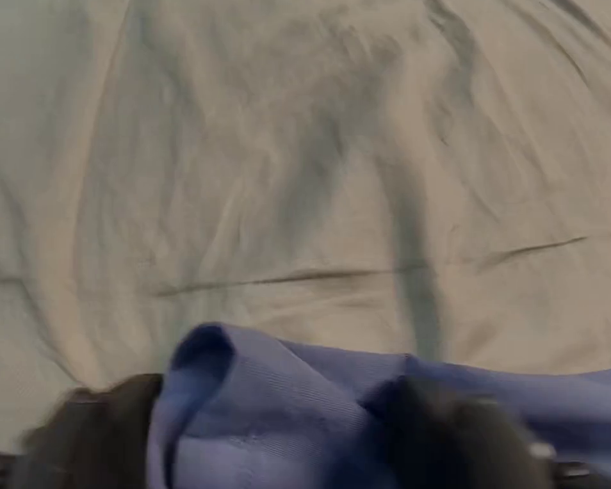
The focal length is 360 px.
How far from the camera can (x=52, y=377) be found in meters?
0.094

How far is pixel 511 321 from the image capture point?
0.117 m

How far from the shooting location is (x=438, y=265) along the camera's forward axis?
122mm

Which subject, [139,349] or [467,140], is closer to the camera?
[139,349]

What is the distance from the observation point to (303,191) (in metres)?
0.129

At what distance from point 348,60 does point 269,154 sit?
2.78 inches

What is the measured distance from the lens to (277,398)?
0.306 feet

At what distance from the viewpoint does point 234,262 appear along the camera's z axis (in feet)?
0.381

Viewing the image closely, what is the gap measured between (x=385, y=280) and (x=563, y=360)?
78mm

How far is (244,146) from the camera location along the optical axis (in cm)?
13.5

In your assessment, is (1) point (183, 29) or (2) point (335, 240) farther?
(1) point (183, 29)

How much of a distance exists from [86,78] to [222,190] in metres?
0.102

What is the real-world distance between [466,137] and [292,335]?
113mm

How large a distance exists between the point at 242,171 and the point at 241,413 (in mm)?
82

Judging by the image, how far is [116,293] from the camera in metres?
0.108

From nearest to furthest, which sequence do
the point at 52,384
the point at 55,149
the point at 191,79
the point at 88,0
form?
the point at 52,384 < the point at 55,149 < the point at 191,79 < the point at 88,0

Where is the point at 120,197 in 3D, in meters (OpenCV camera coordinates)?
(-0.068, -0.017, 0.122)

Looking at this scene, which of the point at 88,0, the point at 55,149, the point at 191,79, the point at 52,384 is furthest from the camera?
the point at 88,0

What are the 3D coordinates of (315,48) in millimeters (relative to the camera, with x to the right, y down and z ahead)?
(6, -97, 163)

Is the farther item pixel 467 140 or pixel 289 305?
pixel 467 140

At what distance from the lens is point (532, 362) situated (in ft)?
0.359

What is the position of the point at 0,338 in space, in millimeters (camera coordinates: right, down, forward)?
(-106, 36, 96)

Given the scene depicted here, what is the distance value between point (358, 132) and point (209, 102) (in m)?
0.064
